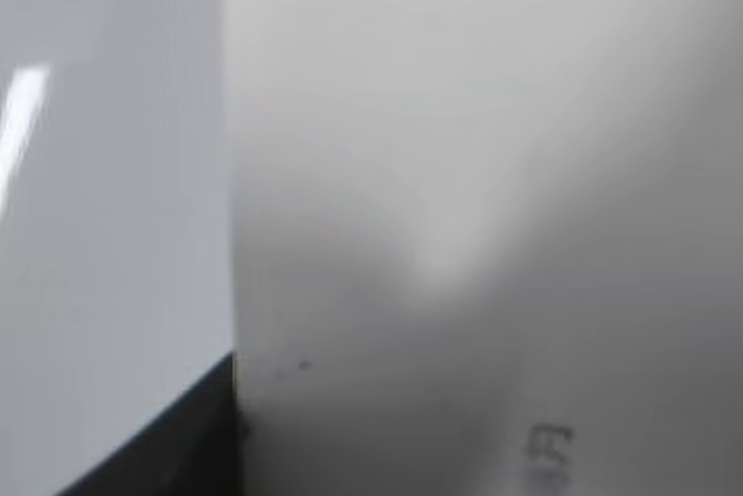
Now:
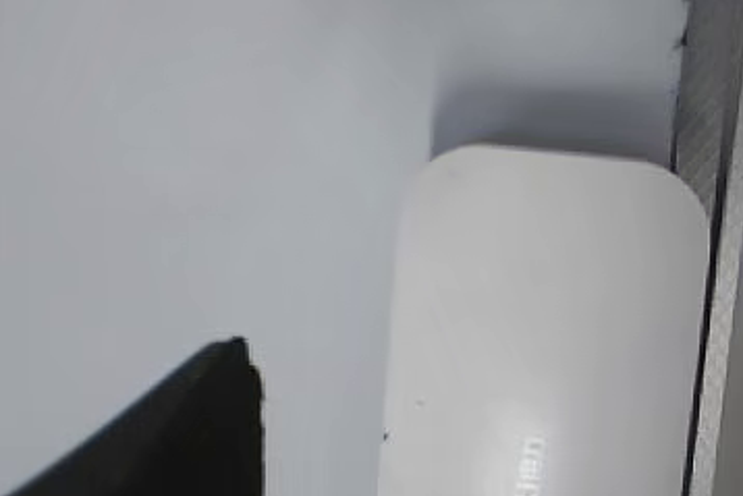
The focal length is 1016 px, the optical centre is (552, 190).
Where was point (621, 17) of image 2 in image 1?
out of view
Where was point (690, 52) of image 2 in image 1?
out of view
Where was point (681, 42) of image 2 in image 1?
out of view
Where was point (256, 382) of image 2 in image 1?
on the gripper
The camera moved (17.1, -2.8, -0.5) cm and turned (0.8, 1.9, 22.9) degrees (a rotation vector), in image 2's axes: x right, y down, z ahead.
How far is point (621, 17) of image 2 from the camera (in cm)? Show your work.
Match in image 1: out of view, so can't triangulate
Depth by eye: about 21.9 cm
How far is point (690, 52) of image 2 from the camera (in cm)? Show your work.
Match in image 1: out of view, so can't triangulate
Depth by eye: about 22.1 cm
